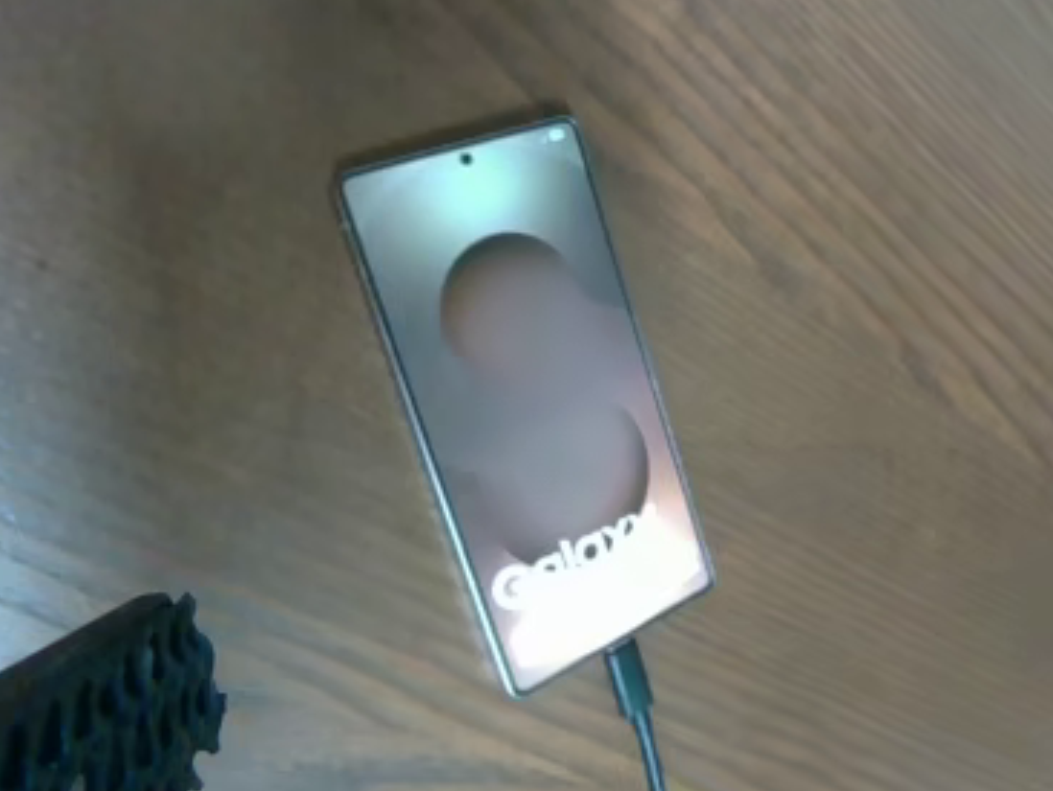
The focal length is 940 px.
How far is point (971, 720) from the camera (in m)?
0.40
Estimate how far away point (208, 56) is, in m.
0.24
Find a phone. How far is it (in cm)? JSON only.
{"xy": [476, 231], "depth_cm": 27.3}
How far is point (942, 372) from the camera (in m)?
0.39
